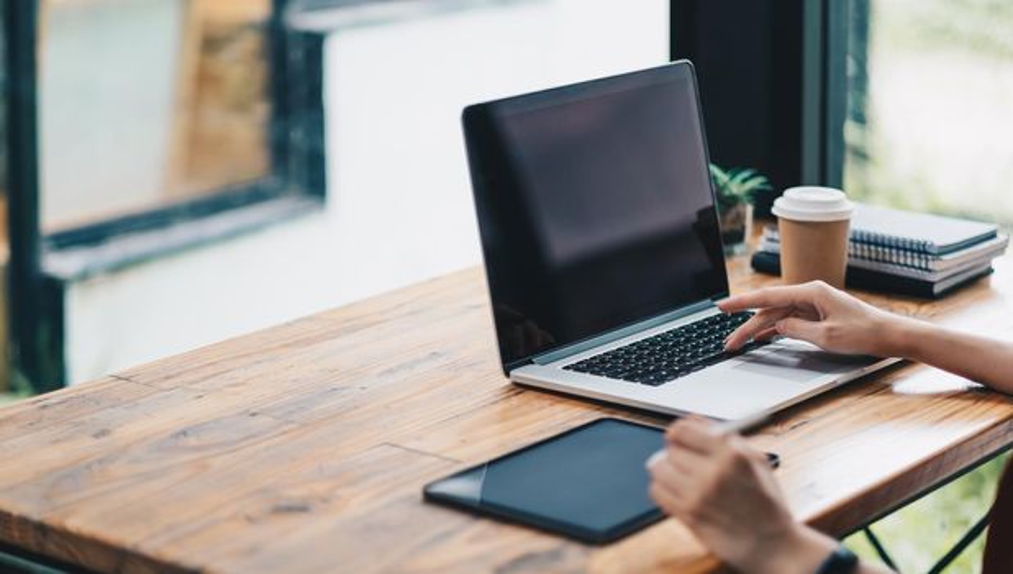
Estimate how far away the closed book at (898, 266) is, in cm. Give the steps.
Opposite edges: (757, 249), (1001, 254)
True size ≈ 25.6 cm
Apparent size = sqrt((1001 - 757)^2 + (254 - 249)^2) = 244 px
Focal length ≈ 2130 px
Distance from the camera = focal length * true size / apparent size = 2130 * 25.6 / 244 = 223.5 cm
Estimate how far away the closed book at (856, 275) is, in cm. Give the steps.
Opposite edges: (750, 264), (988, 275)
True size ≈ 25.0 cm
Apparent size = sqrt((988 - 750)^2 + (275 - 264)^2) = 238 px
Distance from the camera = focal length * true size / apparent size = 2130 * 25.0 / 238 = 223.7 cm
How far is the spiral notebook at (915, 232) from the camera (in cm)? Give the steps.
Opposite edges: (851, 216), (993, 237)
True size ≈ 15.3 cm
Apparent size = sqrt((993 - 851)^2 + (237 - 216)^2) = 144 px
Distance from the camera = focal length * true size / apparent size = 2130 * 15.3 / 144 = 226.3 cm
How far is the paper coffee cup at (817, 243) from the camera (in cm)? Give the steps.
Opposite edges: (811, 185), (811, 281)
True size ≈ 9.8 cm
Apparent size = 281 - 185 = 96 px
Distance from the camera = focal length * true size / apparent size = 2130 * 9.8 / 96 = 217.4 cm
